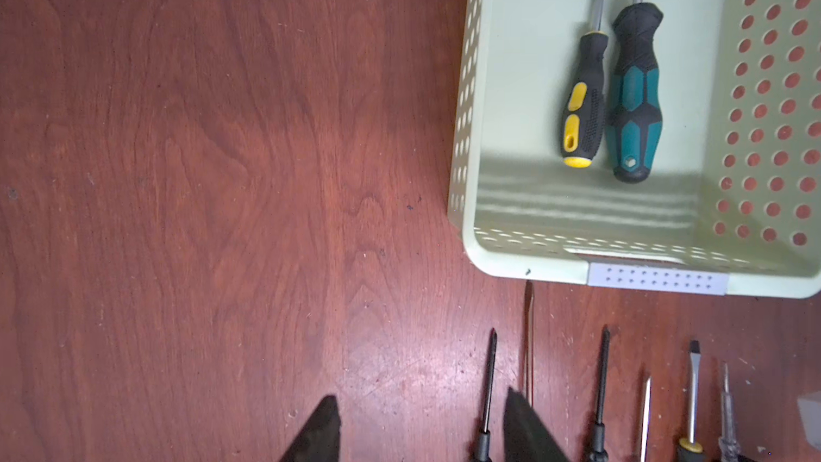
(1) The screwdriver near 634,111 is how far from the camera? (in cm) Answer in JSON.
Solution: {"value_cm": 24.0}
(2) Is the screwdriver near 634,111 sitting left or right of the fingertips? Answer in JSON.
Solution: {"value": "right"}
